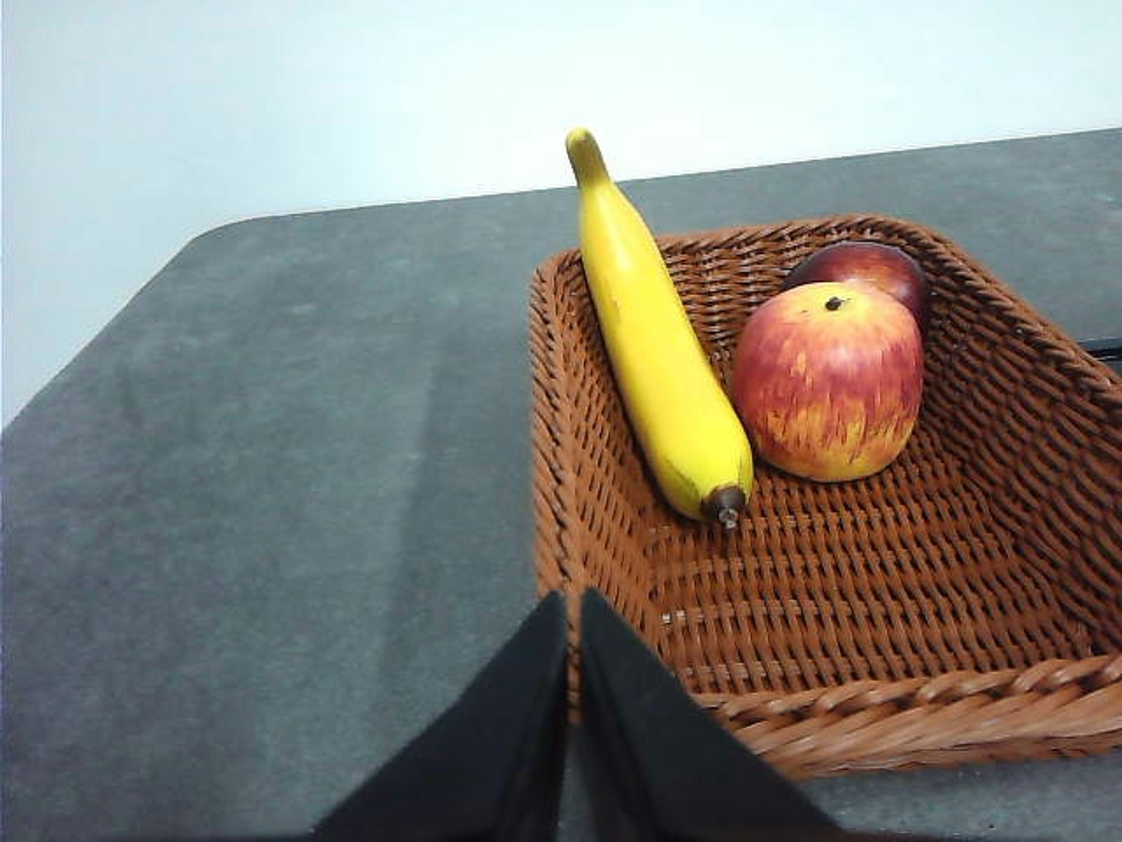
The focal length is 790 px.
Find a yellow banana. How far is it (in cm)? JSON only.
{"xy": [691, 434], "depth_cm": 27.9}
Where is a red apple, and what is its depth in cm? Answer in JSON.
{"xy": [828, 369], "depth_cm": 28.0}
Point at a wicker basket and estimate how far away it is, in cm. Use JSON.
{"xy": [921, 613], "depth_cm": 25.6}
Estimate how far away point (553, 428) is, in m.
0.270
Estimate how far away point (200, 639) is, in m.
0.288
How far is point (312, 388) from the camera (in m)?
0.436
